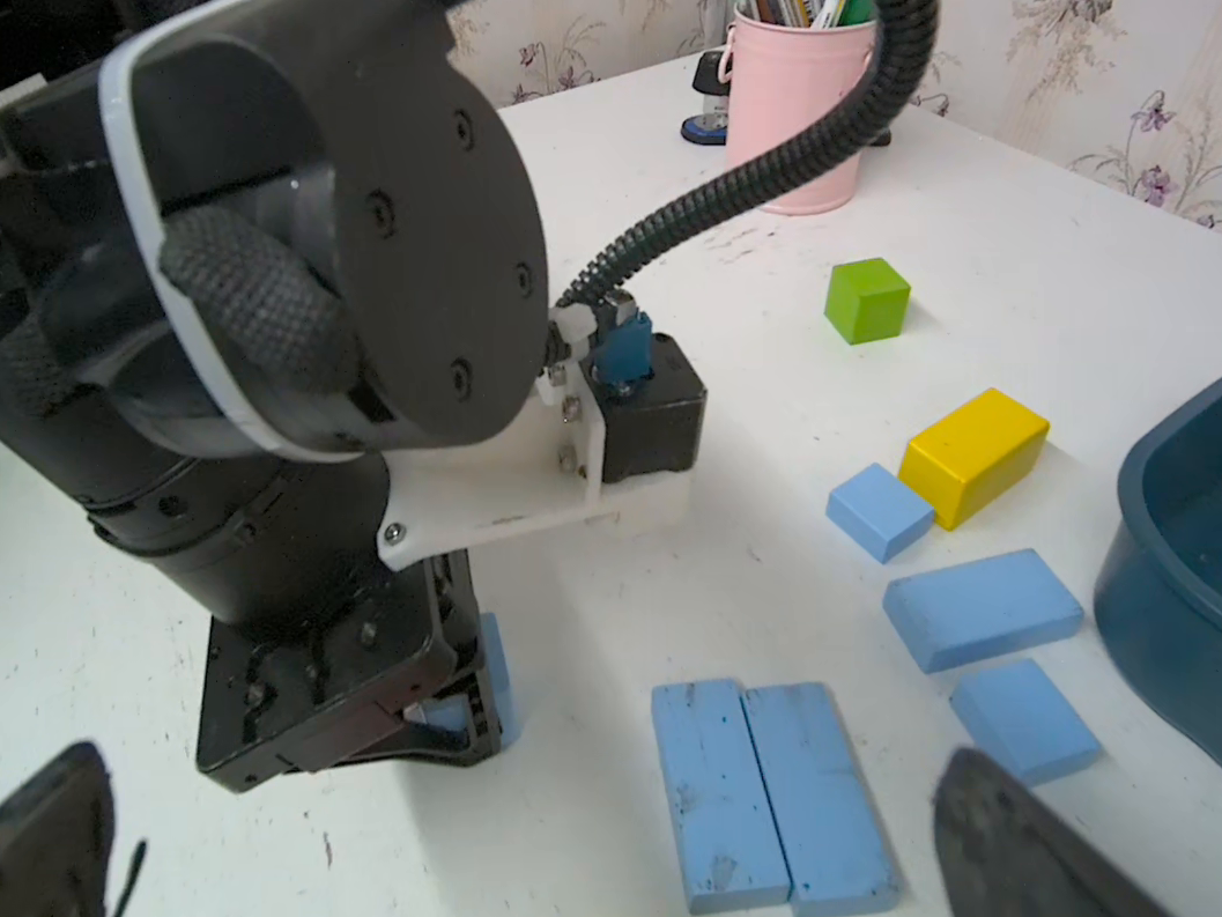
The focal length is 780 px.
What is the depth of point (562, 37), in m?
0.765
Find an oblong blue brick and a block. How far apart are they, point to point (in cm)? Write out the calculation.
Oblong blue brick: pixel (717, 795), depth ≈ 24.2 cm
Block: pixel (816, 795), depth ≈ 24.1 cm
Gap across the image ≈ 3.0 cm
Depth gap = 24.2 − 24.1 = 0.1 cm
Straight-line distance = √(gap across the image² + depth gap²) = √(3.0² + 0.1²) = 3.0 cm
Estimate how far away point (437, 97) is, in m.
0.110
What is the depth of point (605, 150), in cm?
62.1
